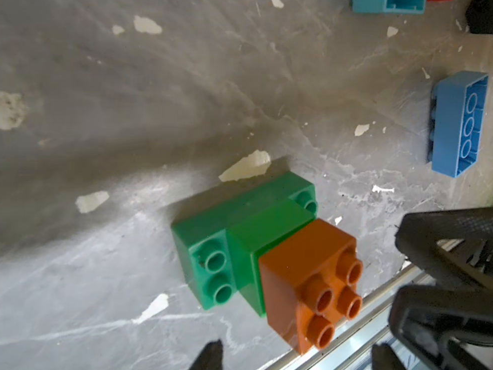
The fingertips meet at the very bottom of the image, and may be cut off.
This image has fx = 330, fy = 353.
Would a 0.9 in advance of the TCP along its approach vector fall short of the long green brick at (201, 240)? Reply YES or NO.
YES.
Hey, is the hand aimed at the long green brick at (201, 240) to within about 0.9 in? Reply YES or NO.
NO.
